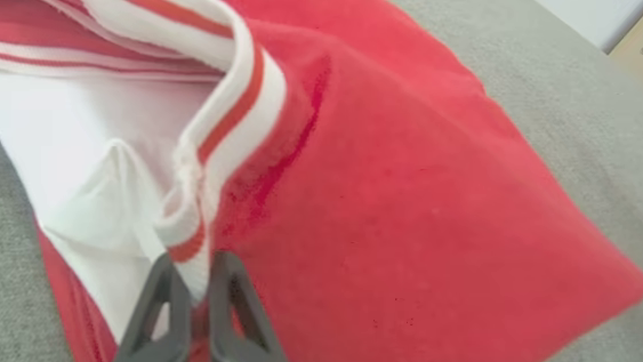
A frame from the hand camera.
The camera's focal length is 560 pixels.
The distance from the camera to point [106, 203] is 13 cm.
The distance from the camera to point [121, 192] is 13 cm.
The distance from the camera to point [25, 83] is 14 cm.
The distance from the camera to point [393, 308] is 15 cm.
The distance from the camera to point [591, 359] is 24 cm.
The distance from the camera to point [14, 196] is 14 cm.
